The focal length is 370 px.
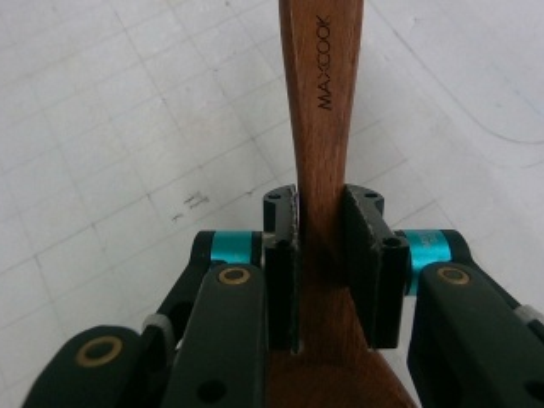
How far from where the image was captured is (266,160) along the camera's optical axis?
14.5 centimetres

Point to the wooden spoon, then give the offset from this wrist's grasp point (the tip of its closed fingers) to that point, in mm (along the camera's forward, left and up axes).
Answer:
[322,128], offset (-25, 0, 24)

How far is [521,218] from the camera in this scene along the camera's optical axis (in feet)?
0.431

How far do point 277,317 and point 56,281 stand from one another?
0.331 feet

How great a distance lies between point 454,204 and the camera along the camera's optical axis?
0.135m

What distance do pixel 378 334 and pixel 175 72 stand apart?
0.442 feet

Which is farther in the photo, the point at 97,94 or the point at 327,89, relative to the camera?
the point at 97,94

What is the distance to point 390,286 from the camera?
7.3 centimetres

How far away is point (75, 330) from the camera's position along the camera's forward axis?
13.1 cm

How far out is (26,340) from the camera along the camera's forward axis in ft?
0.432

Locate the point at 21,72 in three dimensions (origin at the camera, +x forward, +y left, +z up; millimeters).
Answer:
(166, 111, 59)

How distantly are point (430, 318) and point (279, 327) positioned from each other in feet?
0.097

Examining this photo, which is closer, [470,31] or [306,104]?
[306,104]

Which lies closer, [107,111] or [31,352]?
[31,352]

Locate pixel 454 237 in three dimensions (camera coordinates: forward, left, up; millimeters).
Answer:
(80, -40, -7)

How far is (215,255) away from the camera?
0.083m

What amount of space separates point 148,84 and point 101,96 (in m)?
0.021

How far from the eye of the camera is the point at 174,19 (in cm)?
16.9
